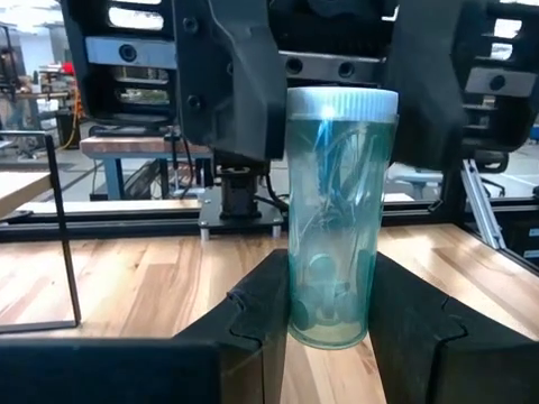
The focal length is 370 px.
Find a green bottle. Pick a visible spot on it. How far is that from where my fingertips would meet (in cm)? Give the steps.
Where the fingertips would meet: pixel (332, 268), depth ~ 11.0 cm
Green bottle: pixel (329, 213), depth ~ 8.6 cm
Forward = object depth - fingertip depth = 8.6 - 11.0 = -2.4 cm
Right of the fingertips ~ -0.3 cm
Down from the fingertips ~ -1.7 cm
Straight-line distance = sqrt(forward**2 + right**2 + down**2) = sqrt((-2.4)**2 + (-0.3)**2 + (-1.7)**2) = 3.0 cm
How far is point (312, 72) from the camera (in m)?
0.143
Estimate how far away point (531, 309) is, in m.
0.388
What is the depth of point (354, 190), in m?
0.084
